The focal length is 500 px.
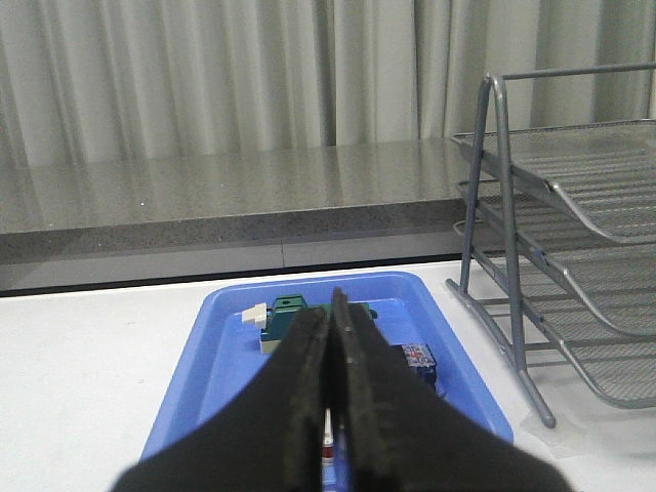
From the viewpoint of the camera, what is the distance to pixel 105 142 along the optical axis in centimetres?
131.0

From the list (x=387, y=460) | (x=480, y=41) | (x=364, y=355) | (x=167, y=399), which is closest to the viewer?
(x=387, y=460)

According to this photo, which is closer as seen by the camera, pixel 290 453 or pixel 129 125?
pixel 290 453

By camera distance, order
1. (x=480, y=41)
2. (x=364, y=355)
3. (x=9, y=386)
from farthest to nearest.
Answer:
(x=480, y=41)
(x=9, y=386)
(x=364, y=355)

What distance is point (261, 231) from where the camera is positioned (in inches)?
28.36

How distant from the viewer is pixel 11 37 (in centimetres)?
119.2

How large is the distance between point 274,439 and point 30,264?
0.78 meters

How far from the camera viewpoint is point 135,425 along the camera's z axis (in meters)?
0.44

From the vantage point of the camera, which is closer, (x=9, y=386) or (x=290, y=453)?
(x=290, y=453)

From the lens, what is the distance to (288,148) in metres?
1.35

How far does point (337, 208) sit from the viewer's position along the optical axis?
71.7cm

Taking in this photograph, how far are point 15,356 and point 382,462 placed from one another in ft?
2.07

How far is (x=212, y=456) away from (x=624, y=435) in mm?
427

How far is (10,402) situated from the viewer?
19.16 inches

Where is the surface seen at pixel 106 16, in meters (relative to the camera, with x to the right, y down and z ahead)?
(-0.539, -0.500, 1.228)

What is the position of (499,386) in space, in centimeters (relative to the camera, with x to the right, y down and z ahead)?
(15.4, 14.7, 45.6)

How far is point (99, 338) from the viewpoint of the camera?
0.59 m

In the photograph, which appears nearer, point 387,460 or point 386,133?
point 387,460

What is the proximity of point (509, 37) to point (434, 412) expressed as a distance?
1.38m

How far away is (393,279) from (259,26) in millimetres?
848

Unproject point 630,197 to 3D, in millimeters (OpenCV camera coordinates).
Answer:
(262, -23, 440)

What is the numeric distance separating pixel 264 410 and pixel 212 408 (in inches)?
16.08

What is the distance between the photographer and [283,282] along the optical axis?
2.081ft
